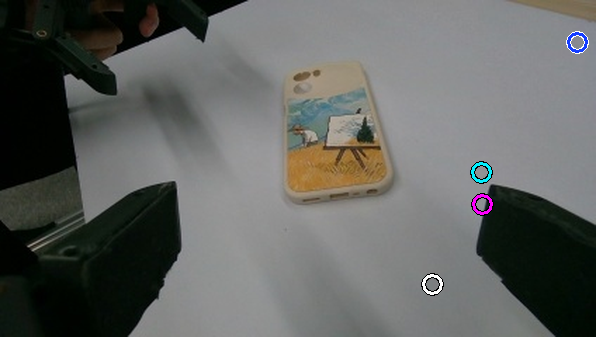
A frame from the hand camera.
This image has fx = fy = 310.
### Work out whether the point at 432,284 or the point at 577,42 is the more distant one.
the point at 577,42

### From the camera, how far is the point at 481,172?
roughly 212 mm

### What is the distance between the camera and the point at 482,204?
roughly 197 mm

